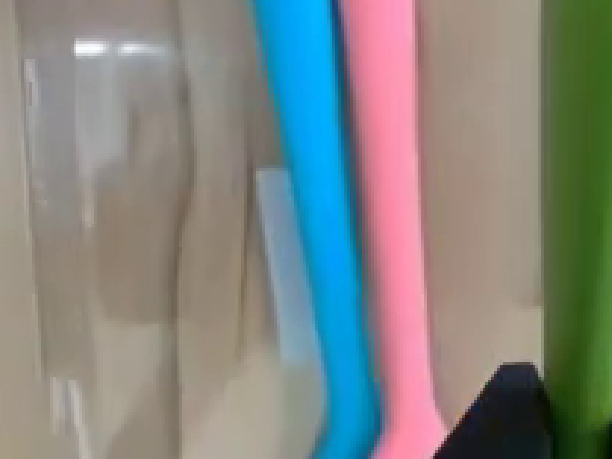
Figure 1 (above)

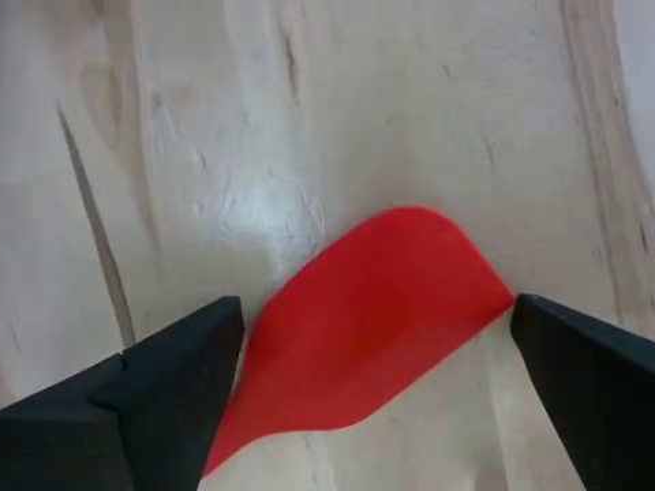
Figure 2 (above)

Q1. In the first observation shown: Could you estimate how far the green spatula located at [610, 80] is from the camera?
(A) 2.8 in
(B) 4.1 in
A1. A

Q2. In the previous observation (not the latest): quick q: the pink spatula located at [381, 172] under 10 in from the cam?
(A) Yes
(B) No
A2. A

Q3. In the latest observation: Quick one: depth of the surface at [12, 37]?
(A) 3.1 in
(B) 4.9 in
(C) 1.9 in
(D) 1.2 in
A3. A

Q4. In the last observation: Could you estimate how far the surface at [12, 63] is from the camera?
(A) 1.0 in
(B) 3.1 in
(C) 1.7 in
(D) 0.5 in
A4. B

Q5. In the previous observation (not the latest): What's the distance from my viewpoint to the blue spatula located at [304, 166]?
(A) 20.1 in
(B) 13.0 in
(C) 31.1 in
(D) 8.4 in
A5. D

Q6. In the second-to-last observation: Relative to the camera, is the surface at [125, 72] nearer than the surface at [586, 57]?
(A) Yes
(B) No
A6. B

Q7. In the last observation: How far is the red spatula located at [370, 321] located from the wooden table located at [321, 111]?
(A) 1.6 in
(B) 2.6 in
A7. A

